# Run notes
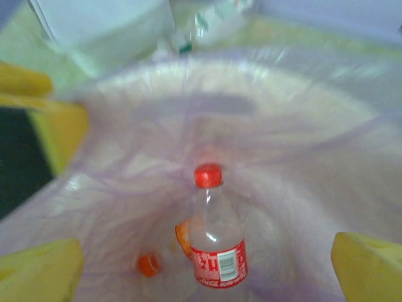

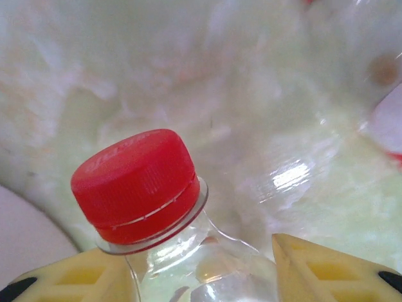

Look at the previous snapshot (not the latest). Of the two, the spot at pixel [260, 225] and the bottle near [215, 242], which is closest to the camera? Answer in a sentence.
Pretty sure it's the bottle near [215, 242].
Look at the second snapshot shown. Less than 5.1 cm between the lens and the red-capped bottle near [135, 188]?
No.
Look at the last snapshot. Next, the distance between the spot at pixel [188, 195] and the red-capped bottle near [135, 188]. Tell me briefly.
1.5 cm or so.
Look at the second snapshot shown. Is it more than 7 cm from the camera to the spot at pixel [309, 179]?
Yes.
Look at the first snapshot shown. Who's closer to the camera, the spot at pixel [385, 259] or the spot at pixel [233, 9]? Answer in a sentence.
I'd say the spot at pixel [385, 259].
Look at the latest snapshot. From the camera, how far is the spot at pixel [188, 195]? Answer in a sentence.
The depth is 7.2 cm.
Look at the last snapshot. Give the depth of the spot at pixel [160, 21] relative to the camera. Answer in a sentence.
The camera is 12.3 cm from the spot at pixel [160, 21].
